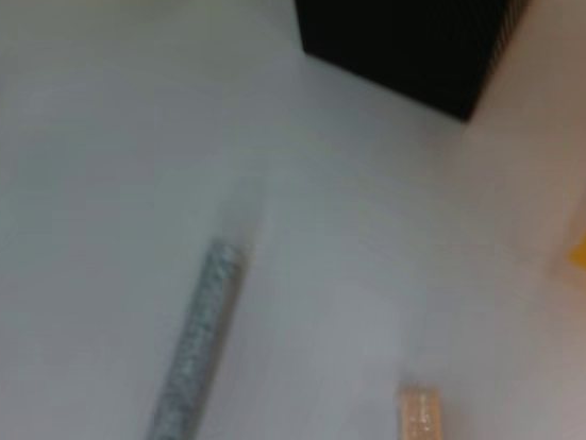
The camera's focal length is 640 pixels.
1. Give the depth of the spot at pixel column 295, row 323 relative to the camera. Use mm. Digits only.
229
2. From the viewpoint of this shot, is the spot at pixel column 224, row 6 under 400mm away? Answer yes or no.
Yes
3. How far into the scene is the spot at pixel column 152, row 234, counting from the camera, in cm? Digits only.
24.3
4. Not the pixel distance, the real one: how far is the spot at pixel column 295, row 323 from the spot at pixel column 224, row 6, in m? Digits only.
0.133
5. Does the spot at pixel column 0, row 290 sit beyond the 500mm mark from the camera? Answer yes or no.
No
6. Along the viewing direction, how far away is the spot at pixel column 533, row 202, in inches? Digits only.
9.2
